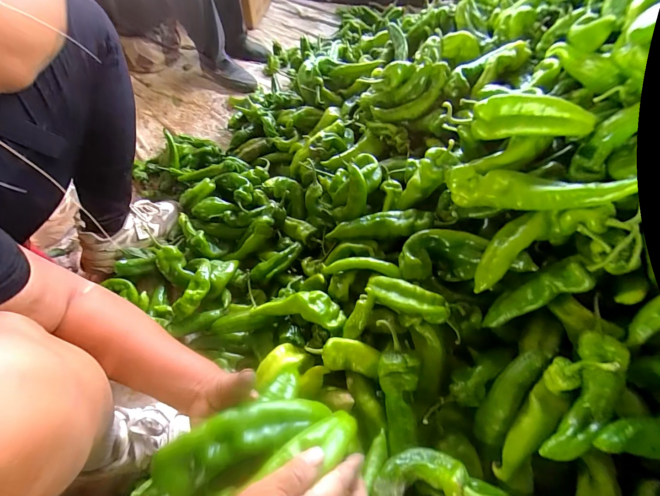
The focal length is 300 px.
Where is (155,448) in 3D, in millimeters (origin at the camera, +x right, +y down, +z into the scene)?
(-253, 290, 441)

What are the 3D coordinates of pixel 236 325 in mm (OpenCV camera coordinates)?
(-169, 140, 551)

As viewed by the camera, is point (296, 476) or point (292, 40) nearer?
point (296, 476)

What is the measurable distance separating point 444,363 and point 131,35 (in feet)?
4.872

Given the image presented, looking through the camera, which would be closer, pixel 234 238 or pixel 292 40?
pixel 234 238

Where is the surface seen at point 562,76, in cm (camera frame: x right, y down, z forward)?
(43.0, -31.7, 56.3)

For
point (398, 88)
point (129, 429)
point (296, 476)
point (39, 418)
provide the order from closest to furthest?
point (39, 418) < point (296, 476) < point (129, 429) < point (398, 88)

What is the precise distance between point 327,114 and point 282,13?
123.3cm

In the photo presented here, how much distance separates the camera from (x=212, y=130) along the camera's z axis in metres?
1.077

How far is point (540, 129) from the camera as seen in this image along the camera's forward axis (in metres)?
0.390

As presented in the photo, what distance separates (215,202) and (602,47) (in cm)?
73.7

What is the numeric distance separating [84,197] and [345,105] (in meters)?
0.608

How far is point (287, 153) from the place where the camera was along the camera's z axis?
2.685ft

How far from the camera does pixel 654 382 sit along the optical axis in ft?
1.158

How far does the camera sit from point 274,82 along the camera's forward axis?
113.6 cm

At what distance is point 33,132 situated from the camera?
416mm

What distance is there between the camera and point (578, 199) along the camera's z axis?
0.345 meters

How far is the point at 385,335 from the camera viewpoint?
0.488m

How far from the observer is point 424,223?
471 mm

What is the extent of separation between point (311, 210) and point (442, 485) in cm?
45.8

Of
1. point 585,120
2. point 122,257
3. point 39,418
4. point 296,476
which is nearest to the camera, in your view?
point 39,418

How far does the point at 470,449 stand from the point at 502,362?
115mm

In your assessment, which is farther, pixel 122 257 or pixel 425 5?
pixel 425 5
